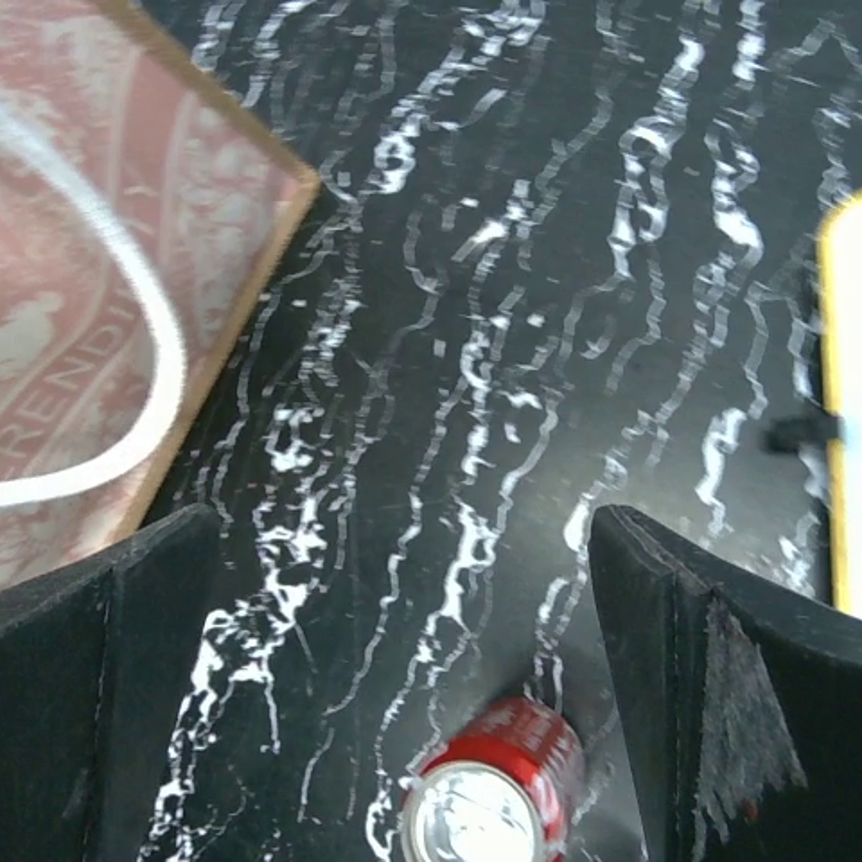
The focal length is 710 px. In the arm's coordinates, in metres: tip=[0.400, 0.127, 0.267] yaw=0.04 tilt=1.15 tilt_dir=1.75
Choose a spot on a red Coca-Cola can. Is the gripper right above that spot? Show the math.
Red Coca-Cola can: pixel (496, 798)
Where the gripper would land: (557, 578)
Gap right in the image ≈ -0.012 m
Gap up in the image ≈ -0.087 m
Image right, in the arm's axes = (cos(yaw), sin(yaw)) = (cos(0.04), sin(0.04)) = (0.999, 0.040)
Image up, in the arm's axes = (-sin(yaw), cos(yaw)) = (-0.040, 0.999)
Move = gap right × image right + gap up × image up = -0.012 × (0.999, 0.040) + (-0.087) × (-0.040, 0.999) = (-0.009, -0.087) m
New position = tip + move = (0.400, 0.127) + (-0.009, -0.087) = (0.391, 0.040) m
Distance to move = √((-0.009)² + (-0.087)²) = 0.087 m
Lined up (within 0.02 m)? 0.087 ≥ 0.02, so no
